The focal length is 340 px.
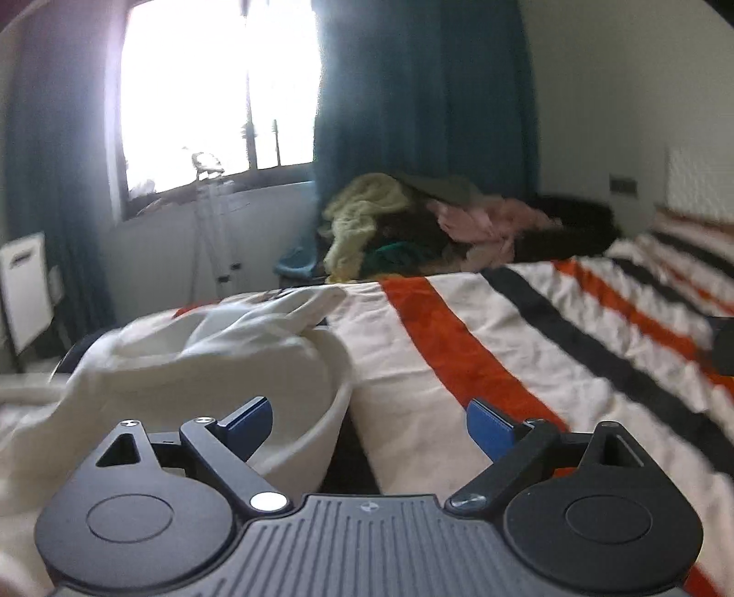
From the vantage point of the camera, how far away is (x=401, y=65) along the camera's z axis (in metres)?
1.42

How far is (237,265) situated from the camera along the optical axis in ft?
5.24

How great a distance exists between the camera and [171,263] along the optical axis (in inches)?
60.76

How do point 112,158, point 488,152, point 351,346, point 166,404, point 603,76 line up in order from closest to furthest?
point 166,404
point 351,346
point 603,76
point 112,158
point 488,152

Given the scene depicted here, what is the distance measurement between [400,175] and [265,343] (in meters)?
1.46

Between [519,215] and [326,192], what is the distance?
2.957 feet

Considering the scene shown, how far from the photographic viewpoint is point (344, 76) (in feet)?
4.52

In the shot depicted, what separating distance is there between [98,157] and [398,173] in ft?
5.30

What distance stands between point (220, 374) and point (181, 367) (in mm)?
41

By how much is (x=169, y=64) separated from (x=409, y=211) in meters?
1.64

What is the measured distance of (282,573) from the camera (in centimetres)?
4.3

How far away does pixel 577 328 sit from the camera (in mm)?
506

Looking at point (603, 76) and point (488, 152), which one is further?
point (488, 152)

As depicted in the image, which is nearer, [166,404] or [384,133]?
[166,404]

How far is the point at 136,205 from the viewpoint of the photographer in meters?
1.48

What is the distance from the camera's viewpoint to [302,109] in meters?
1.57

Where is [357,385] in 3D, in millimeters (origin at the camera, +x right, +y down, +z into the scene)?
(-16, 78, 402)

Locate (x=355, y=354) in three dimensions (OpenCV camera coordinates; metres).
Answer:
(-0.022, 0.050, 0.489)

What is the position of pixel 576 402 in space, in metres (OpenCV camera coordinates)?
(0.239, 0.096, 0.336)

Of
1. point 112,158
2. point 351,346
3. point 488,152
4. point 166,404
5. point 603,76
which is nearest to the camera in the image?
point 166,404

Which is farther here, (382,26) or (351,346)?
(382,26)

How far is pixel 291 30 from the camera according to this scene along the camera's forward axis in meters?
1.36

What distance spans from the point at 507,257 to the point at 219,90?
5.612ft
